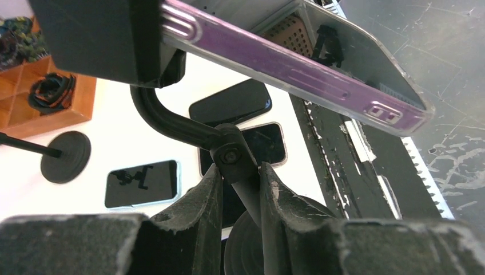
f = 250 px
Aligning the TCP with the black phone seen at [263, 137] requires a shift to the right.
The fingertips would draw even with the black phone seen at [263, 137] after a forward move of 7.3 in.
